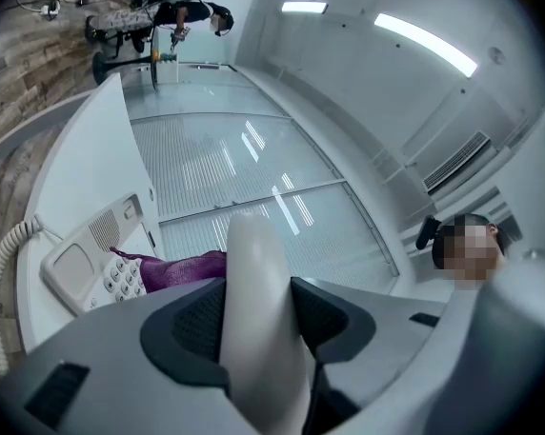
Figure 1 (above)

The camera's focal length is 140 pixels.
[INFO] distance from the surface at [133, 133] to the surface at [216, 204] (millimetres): 978
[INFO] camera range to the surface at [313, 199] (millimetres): 1128
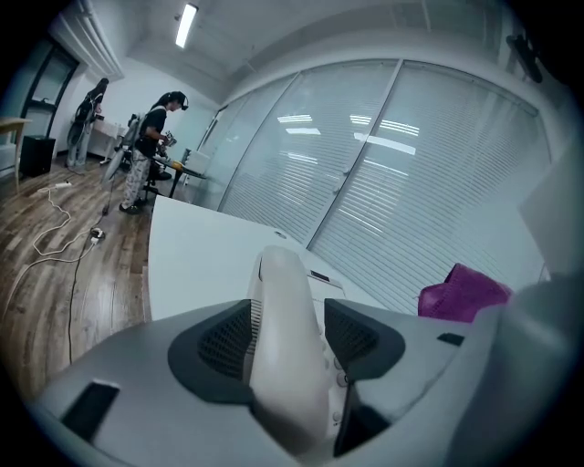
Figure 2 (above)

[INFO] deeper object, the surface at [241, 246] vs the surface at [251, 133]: surface at [251, 133]
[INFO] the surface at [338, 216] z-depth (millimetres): 647
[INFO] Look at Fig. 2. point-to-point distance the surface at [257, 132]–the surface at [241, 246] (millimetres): 1403
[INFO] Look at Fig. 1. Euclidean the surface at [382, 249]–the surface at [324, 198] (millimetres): 777
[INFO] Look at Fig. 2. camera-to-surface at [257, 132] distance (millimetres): 1219
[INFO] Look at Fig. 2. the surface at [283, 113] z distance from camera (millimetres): 1037
